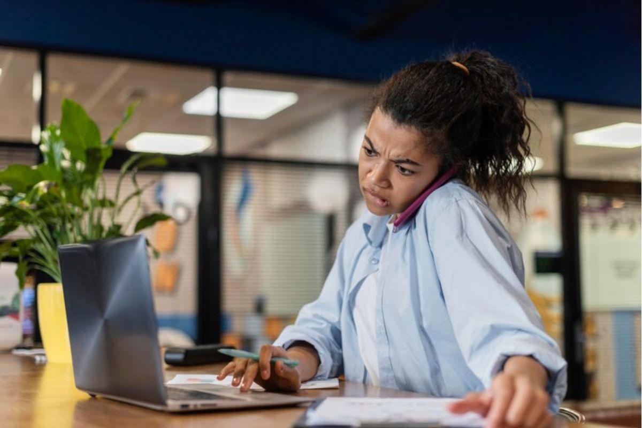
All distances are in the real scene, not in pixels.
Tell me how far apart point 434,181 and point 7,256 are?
165 centimetres

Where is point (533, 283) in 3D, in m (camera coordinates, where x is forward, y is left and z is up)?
(5.71, -1.51, -0.49)

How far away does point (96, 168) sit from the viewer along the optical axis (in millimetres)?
2205

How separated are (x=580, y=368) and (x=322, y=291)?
4336 mm

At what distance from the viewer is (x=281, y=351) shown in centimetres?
150

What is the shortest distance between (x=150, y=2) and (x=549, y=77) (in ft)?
9.17

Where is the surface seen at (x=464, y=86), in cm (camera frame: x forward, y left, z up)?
(158, -28, 25)

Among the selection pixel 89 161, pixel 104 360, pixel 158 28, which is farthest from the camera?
pixel 158 28

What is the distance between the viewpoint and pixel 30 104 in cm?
458

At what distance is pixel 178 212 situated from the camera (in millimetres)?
4930

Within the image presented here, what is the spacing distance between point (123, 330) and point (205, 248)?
385cm

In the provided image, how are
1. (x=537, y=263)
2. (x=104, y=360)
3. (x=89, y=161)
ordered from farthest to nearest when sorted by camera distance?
(x=537, y=263) > (x=89, y=161) > (x=104, y=360)

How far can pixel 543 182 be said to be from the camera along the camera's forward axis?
18.8 feet

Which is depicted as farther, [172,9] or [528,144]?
[172,9]

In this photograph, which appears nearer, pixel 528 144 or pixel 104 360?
pixel 104 360

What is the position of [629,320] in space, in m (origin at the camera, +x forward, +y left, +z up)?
(5.95, -2.29, -0.79)

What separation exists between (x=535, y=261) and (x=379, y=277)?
4.34 metres

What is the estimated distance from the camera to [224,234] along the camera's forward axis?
5.01m

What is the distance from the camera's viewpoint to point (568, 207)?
19.0 ft

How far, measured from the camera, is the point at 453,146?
5.11 feet

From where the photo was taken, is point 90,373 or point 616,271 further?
point 616,271

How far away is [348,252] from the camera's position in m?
1.80

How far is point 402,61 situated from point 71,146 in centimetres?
347
